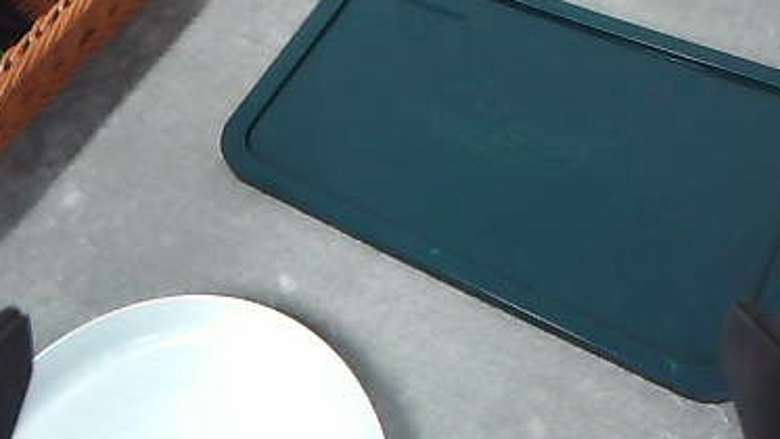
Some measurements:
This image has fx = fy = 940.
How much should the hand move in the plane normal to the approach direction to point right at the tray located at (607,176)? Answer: right by 10.5 centimeters; down by 11.2 centimeters
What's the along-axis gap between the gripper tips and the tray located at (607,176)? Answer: about 28.6 centimeters
